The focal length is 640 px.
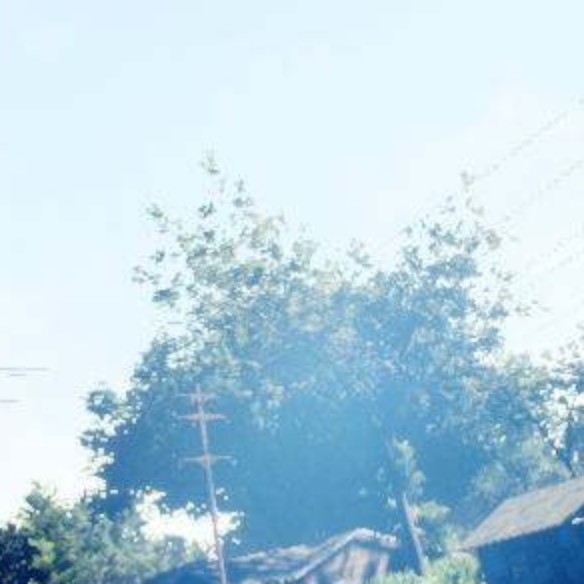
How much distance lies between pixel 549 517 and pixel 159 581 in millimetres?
57150

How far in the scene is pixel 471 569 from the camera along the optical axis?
42.0 metres

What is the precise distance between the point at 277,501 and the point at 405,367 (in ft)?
139

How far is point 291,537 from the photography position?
77.3 meters

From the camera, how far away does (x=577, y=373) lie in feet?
178

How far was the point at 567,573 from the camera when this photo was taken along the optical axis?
29977 mm

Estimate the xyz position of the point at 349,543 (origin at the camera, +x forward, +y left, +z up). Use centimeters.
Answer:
(4526, -432, -1826)

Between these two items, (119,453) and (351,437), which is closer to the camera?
(351,437)

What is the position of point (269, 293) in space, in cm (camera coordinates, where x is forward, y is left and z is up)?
(4061, 112, -24)

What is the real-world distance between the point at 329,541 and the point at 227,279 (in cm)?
2062

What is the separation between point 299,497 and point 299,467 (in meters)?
7.65

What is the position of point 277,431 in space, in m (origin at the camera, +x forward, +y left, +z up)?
(62.91, 1.04, -13.83)

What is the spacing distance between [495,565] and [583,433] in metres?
19.5

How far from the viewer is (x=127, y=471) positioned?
79751 mm

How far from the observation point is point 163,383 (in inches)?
2995

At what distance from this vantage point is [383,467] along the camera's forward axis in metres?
66.2

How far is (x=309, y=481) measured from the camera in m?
65.0

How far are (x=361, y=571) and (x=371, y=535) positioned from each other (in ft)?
9.24

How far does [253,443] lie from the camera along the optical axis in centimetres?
6983
